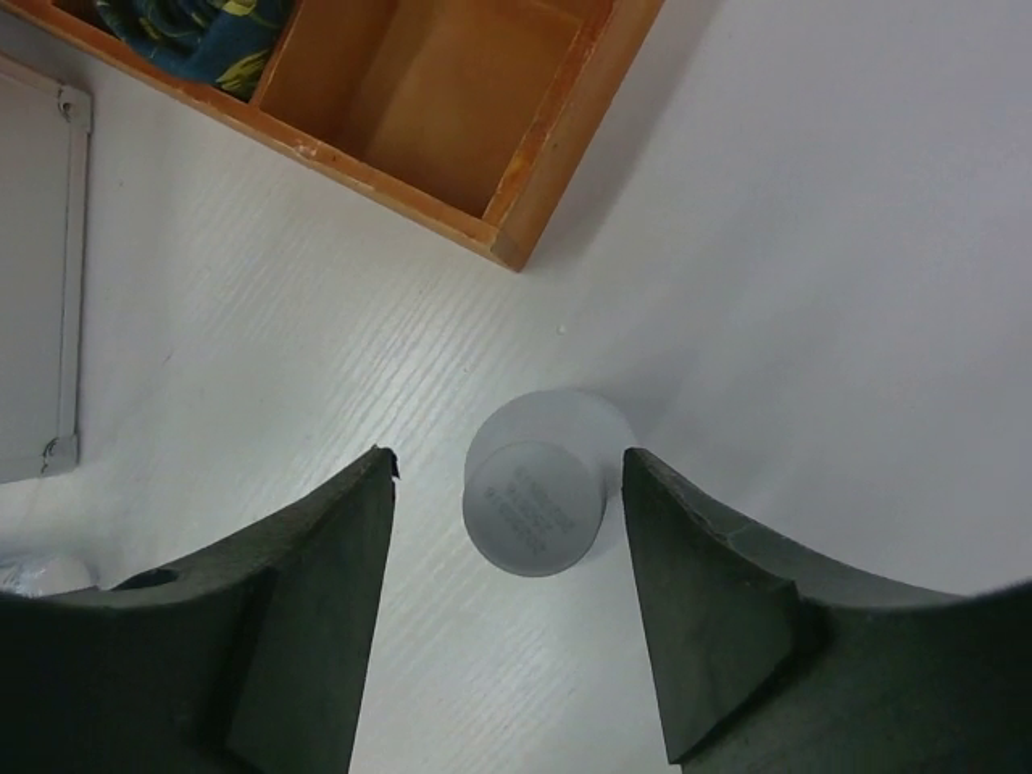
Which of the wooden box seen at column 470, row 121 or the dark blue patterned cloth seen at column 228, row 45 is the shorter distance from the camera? the dark blue patterned cloth
